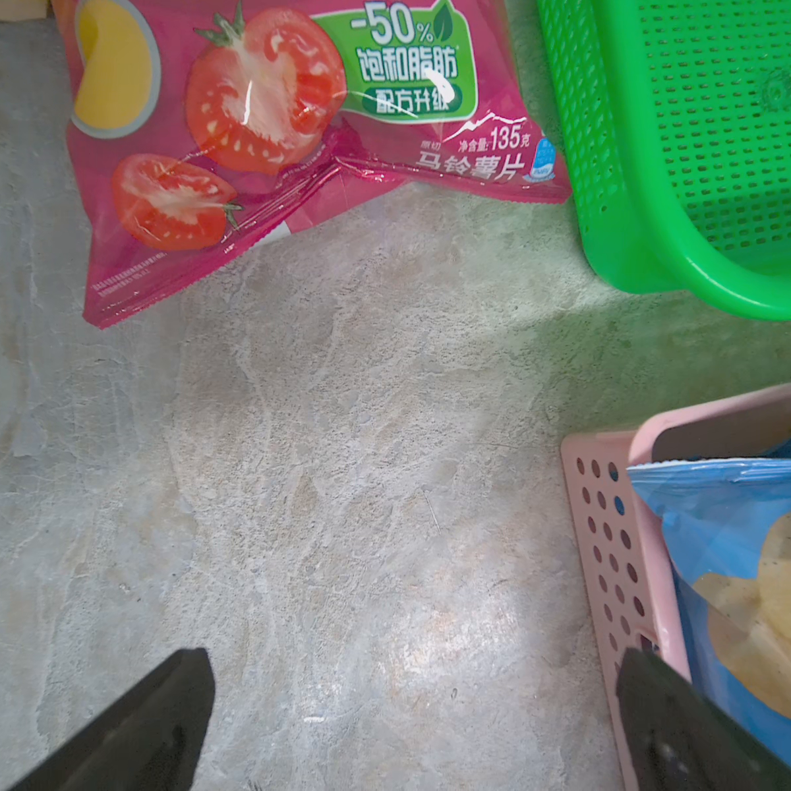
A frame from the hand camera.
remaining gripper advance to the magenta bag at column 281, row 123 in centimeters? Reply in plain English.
The forward offset of the magenta bag at column 281, row 123 from the gripper's fingertips along the tool axis is 11.1 centimetres.
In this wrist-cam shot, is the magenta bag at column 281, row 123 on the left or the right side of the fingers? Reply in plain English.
Compared with the jaws, the magenta bag at column 281, row 123 is off to the left.
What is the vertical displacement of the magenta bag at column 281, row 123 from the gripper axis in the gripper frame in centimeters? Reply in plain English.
In gripper coordinates, the vertical delta from the gripper's pointing axis to the magenta bag at column 281, row 123 is 10.2 centimetres up.
